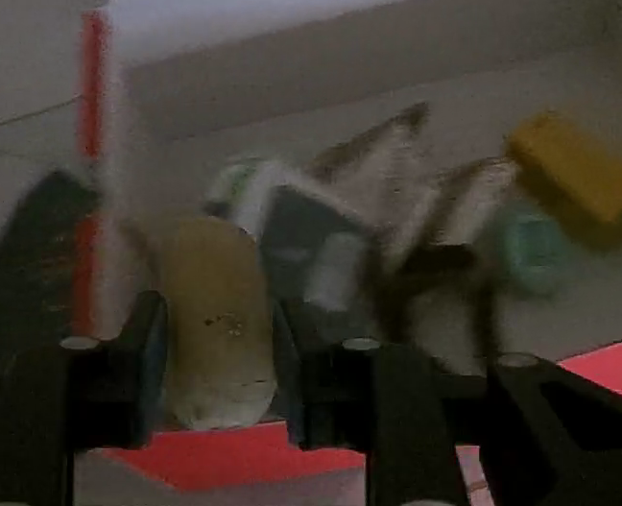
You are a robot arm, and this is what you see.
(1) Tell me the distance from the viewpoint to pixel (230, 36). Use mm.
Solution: ~336 millimeters.
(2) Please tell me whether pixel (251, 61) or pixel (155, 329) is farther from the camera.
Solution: Pixel (251, 61).
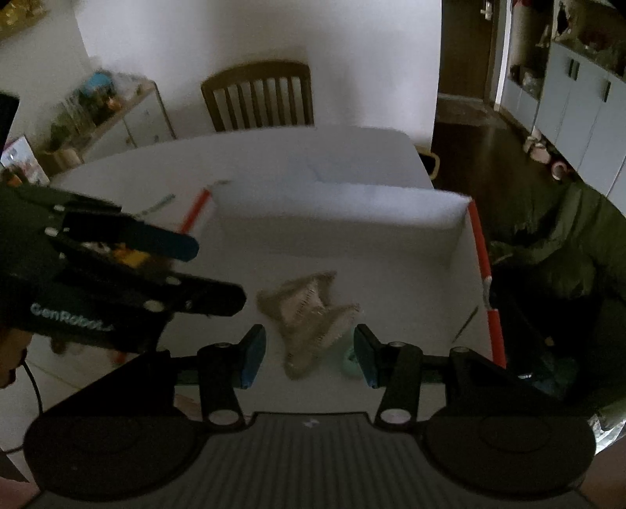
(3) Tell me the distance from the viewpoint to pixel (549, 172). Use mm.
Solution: ~1563 millimeters.
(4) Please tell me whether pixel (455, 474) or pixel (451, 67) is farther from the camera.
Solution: Pixel (451, 67).
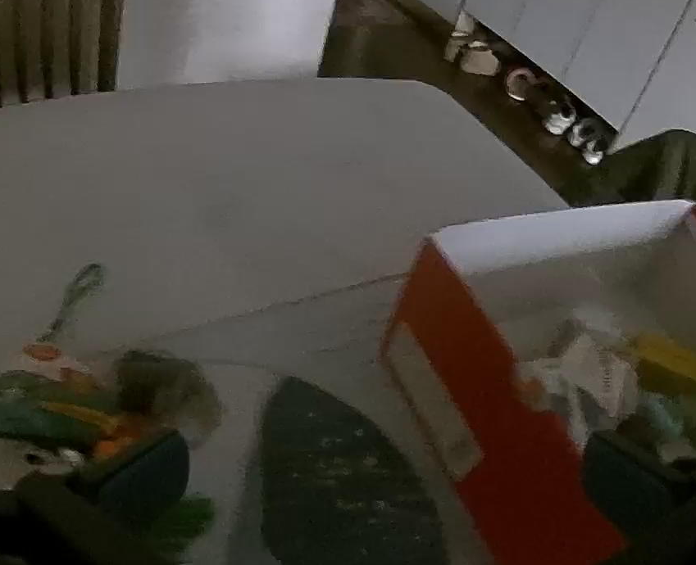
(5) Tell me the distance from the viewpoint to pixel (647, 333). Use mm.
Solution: ~414 millimeters.
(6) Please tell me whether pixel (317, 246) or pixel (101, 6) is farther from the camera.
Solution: Pixel (101, 6).
